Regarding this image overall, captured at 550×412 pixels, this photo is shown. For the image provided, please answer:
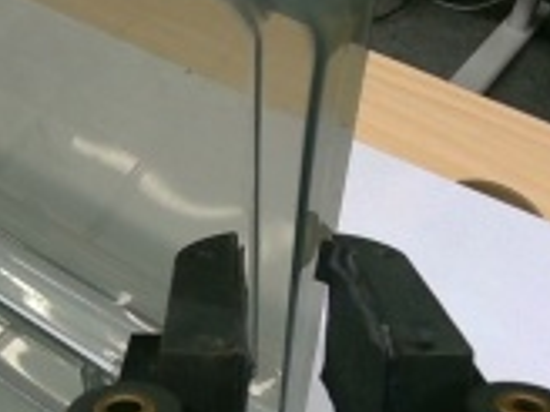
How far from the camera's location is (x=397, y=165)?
0.31m

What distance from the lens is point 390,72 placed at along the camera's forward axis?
0.39 meters

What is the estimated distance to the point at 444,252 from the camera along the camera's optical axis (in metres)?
0.27

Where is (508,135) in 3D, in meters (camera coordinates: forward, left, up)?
(0.367, -0.113, 0.034)

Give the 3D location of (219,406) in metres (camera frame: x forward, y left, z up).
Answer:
(0.072, 0.006, -0.020)

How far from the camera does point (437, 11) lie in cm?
164.2

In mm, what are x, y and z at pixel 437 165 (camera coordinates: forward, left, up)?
(347, -75, 18)

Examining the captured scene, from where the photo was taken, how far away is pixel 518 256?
276mm

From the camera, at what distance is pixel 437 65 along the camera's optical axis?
4.926 ft

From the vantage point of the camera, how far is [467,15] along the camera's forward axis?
1.64 meters

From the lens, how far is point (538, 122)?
0.38 meters

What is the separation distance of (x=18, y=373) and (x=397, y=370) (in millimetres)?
170

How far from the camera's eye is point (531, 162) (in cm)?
35.5
